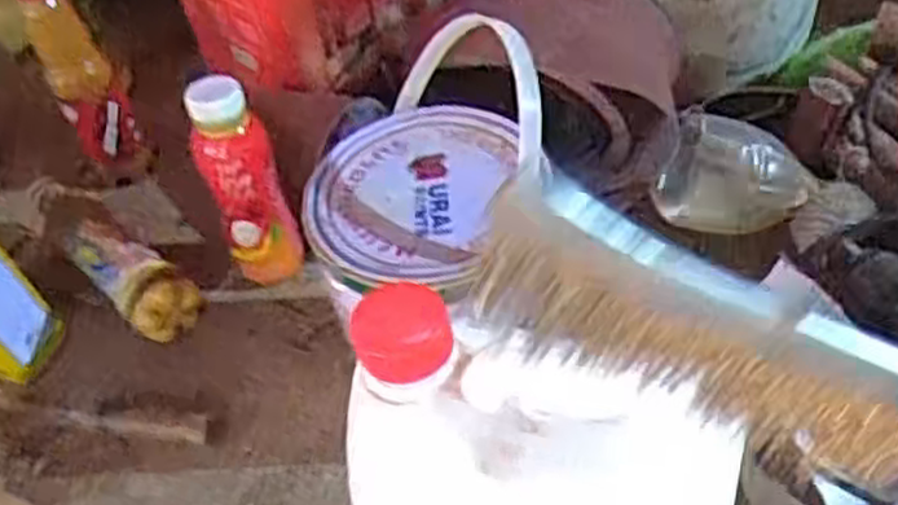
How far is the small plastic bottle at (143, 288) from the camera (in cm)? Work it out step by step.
Edge pixels: (75, 227), (189, 329)
Physical span ~ 12.9 cm
Span in the image = sqrt((189 - 75)**2 + (329 - 227)**2) = 153 px
Focal length ~ 970 px
Depth = focal length * physical span / span in the image = 970 * 12.9 / 153 = 81.8 cm
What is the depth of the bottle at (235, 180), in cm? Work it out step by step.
Edge pixels: (206, 74), (276, 283)
Physical span ~ 17.9 cm
Span in the image = sqrt((276 - 206)**2 + (283 - 74)**2) = 220 px
Depth = focal length * physical span / span in the image = 970 * 17.9 / 220 = 78.9 cm
